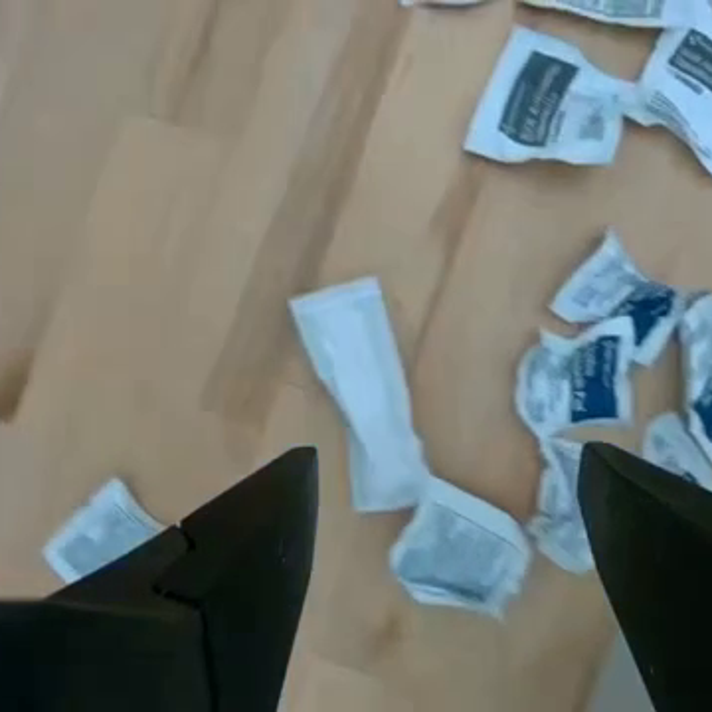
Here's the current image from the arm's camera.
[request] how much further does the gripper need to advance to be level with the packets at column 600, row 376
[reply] Approx. 5.1 inches.
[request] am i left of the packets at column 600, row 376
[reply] yes
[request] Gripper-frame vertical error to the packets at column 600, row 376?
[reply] Down: 1.4 inches.
